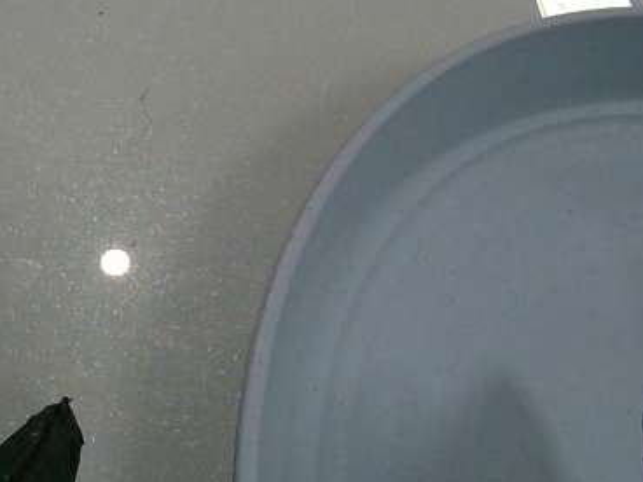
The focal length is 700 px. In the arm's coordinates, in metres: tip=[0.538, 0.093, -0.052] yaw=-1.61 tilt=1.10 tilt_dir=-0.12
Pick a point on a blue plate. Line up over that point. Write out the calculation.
Blue plate: pixel (469, 343)
Going straight down, the gripper lands at: (321, 420)
Gap right in the image ≈ 0.031 m
Gap up in the image ≈ 0.020 m
Image right, in the arm's axes = (cos(yaw), sin(yaw)) = (cos(-1.61), sin(-1.61)) = (-0.039, -0.999)
Image up, in the arm's axes = (-sin(yaw), cos(yaw)) = (0.999, -0.039)
Move = gap right * image right + gap up * image up = 0.031 * (-0.039, -0.999) + 0.020 * (0.999, -0.039) = (0.019, -0.032) m
Goal = tip + move = (0.538, 0.093) + (0.019, -0.032) = (0.557, 0.061) m
Length of the move = sqrt(0.019^2 + (-0.032)^2) = 0.037 m
Lined up before moving (within 0.02 m)? 0.037 >= 0.02, so no
